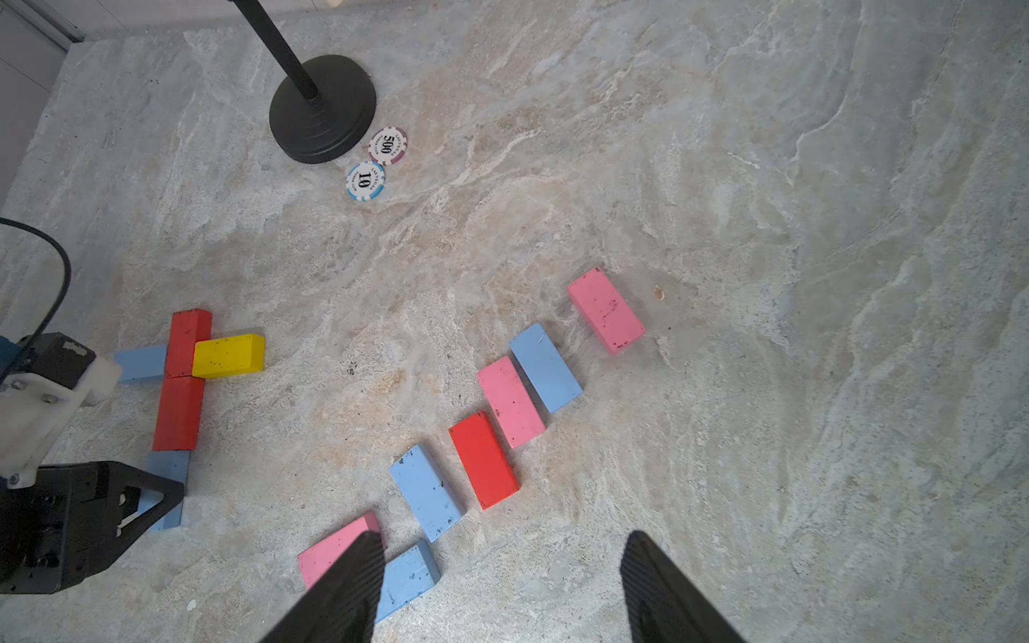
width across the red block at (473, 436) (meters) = 0.030
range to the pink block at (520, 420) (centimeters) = 26.7
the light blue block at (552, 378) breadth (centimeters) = 2.8
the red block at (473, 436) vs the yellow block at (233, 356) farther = yellow block
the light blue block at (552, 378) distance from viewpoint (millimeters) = 268
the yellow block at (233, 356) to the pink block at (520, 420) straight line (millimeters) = 262
